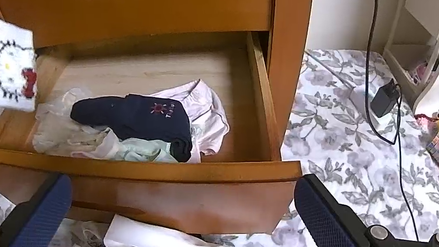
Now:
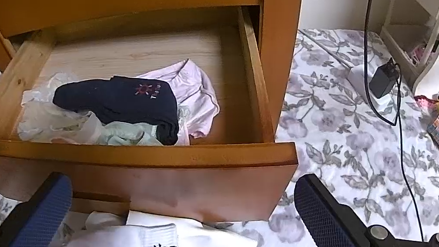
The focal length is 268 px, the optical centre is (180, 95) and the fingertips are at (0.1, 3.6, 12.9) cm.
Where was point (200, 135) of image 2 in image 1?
[211, 153]
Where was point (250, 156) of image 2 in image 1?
[258, 173]
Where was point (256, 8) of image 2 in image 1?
[266, 33]
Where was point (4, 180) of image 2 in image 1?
[13, 188]
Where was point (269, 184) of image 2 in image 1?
[276, 199]
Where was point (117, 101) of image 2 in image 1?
[133, 118]
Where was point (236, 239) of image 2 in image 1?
out of view
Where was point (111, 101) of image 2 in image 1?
[127, 118]
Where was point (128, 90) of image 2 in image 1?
[144, 108]
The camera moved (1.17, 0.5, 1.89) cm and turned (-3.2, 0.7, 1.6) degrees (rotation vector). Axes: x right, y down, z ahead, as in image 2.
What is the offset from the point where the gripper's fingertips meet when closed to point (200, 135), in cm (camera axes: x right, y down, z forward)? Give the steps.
Same point in image 1: (211, 153)
Lens distortion: small
Without the rotation = (211, 153) rotated by (3.2, -0.7, -1.6) degrees = (209, 137)
Disparity in x = 209 − 200 = 9 px, too small to triangulate
Estimated depth ≈ 29.4 cm
Right of the camera = (x − centre x) × depth / focal length = (200 − 180) × 29.4 / 268 = 2.2 cm
Down from the camera = (y − centre y) × depth / focal length = (135 − 95) × 29.4 / 268 = 4.4 cm
From the fingertips = (right, down, depth) − fingertips = (2.2, 4.4, 29.4) − (0.1, 3.6, 12.9) = (2.1, 0.8, 16.5) cm
Would the fingertips close on that exact spot? no
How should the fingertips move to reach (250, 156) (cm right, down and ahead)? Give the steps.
Same point in image 1: (258, 173)
Lens distortion: small
Without the rotation = (258, 173) rotated by (3.2, -0.7, -1.6) degrees = (255, 155)
Disparity in x = 255 − 250 = 5 px, too small to triangulate
Estimated depth ≈ 17.4 cm
Right of the camera ≈ 4.8 cm
Down from the camera ≈ 4.2 cm
From the fingertips = (right, down, depth) − fingertips = (4.8, 4.2, 17.4) − (0.1, 3.6, 12.9) = (4.7, 0.6, 4.5) cm
Would the fingertips close on that exact spot? no
